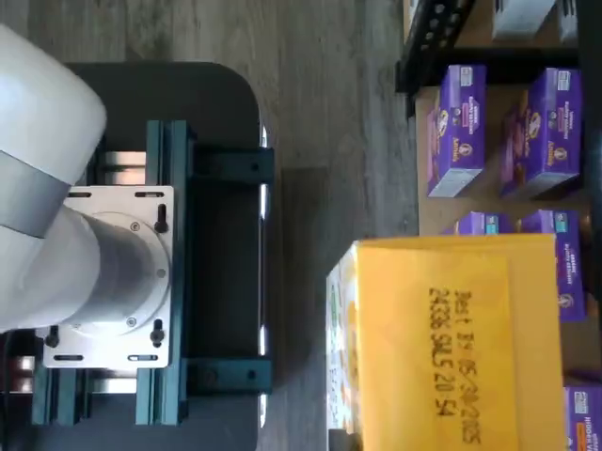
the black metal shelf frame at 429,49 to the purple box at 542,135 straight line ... 9.0 inches
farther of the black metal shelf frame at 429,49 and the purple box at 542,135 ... the black metal shelf frame
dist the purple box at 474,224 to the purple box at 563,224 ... 4.2 inches
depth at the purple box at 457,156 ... 28.9 inches
